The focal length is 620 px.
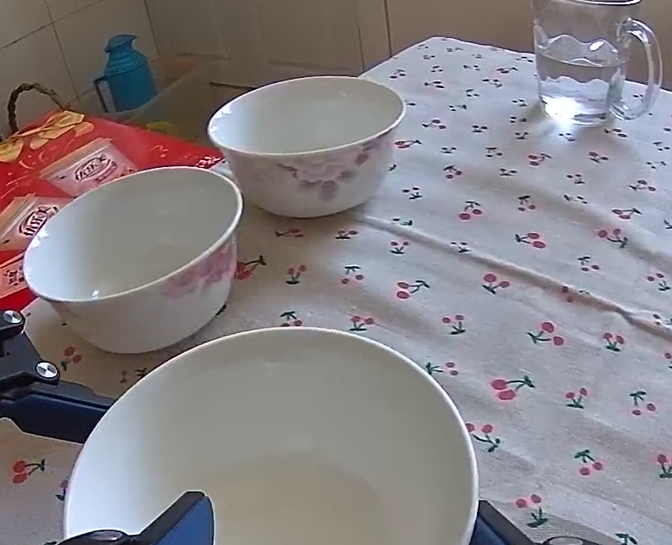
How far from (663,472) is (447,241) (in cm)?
16.4

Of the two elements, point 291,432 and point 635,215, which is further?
point 635,215

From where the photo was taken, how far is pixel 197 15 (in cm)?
167.7

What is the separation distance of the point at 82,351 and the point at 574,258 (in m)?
0.253

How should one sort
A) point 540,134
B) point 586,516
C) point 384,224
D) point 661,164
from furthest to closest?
point 540,134 > point 661,164 > point 384,224 > point 586,516

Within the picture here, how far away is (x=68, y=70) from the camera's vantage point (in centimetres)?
162.1

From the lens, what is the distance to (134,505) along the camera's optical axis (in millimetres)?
155

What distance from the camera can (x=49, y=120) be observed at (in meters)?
0.628

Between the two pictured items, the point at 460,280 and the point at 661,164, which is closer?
the point at 460,280

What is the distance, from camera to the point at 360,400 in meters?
0.172

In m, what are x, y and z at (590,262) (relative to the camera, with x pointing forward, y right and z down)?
(0.306, 0.130, -0.008)

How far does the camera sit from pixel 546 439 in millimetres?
227

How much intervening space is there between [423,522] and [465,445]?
0.021m

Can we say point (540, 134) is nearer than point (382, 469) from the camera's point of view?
No

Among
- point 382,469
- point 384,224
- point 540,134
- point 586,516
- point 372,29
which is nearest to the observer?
point 382,469

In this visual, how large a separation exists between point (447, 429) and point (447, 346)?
125 mm

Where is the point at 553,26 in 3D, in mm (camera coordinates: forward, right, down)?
(389, 145, -171)

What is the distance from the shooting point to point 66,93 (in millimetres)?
1636

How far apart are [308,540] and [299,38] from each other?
1.514m

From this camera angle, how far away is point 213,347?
0.178m

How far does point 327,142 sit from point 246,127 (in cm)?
5.0

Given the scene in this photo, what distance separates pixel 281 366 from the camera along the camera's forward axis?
0.180 meters

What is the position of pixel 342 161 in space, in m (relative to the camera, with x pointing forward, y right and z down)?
(0.316, 0.003, -0.056)
